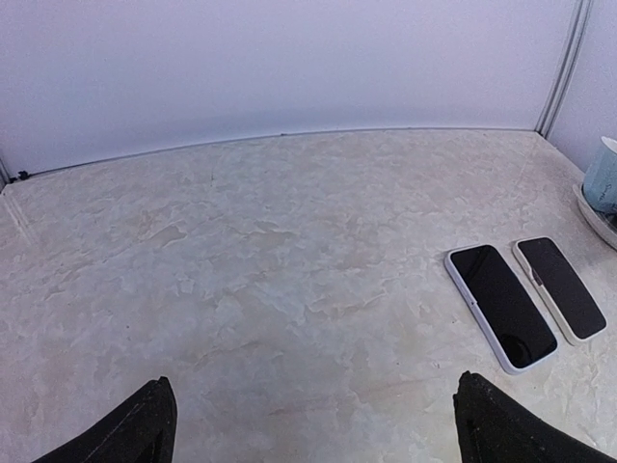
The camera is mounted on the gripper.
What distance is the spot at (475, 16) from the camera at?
Its depth is about 47.9 centimetres.

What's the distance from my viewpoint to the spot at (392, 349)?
I'd estimate 27.8 centimetres.

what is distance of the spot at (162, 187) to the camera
Estimated at 42.4 centimetres.

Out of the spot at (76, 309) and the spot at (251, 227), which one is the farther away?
Farther: the spot at (251, 227)

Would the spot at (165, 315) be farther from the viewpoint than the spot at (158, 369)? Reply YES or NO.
YES

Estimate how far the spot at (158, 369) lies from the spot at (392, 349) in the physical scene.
They're about 20.1 centimetres apart.

